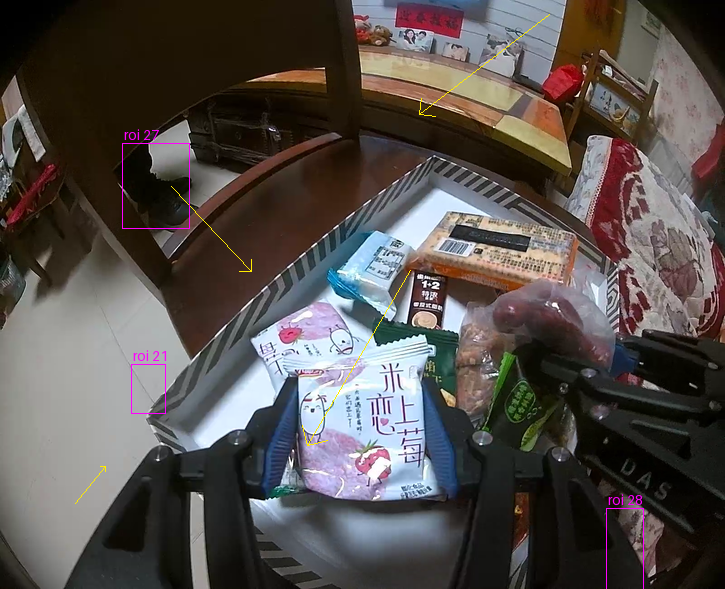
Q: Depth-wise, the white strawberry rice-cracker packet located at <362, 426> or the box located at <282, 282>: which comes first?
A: white strawberry rice-cracker packet
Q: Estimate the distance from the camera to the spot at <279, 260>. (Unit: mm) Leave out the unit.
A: 224
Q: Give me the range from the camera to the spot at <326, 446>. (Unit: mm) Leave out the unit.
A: 98
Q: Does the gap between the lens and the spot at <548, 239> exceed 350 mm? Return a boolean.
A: false
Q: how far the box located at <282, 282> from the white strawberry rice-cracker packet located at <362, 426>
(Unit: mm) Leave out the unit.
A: 103
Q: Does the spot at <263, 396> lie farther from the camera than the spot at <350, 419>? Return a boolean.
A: true
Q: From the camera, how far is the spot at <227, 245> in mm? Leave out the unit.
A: 233
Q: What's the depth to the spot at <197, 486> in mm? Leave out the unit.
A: 63
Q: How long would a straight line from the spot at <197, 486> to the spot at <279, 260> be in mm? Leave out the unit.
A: 189
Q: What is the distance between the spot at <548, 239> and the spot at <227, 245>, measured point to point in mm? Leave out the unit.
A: 263
